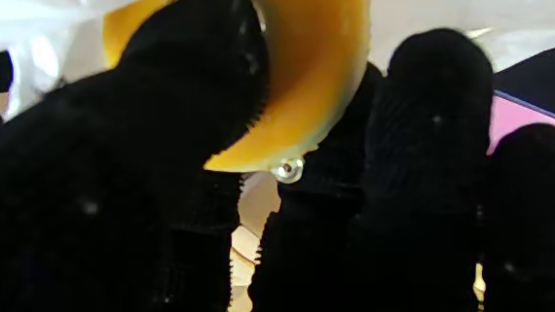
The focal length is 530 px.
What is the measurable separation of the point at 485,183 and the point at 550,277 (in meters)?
0.02

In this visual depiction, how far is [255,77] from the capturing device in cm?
9.3

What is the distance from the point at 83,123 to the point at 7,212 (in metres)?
0.01

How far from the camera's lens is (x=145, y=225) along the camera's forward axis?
2.57 inches

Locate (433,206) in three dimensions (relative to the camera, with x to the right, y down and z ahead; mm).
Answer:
(29, 10, 101)

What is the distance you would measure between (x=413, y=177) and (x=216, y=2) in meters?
0.05

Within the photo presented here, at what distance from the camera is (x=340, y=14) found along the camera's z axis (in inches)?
4.14

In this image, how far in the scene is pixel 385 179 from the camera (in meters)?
0.10

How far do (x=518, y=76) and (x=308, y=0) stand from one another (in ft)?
0.38

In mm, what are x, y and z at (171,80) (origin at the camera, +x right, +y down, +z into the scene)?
(-16, -11, 78)

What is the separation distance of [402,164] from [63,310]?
0.07 m

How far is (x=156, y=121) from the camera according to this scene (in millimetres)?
72

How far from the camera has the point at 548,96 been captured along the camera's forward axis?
183mm

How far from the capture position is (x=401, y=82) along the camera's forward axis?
0.10 meters

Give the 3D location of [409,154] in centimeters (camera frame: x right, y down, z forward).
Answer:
(2.4, 0.0, 10.1)

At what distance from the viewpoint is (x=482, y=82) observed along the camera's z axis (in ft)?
0.34

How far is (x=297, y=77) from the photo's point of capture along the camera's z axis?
0.354 feet
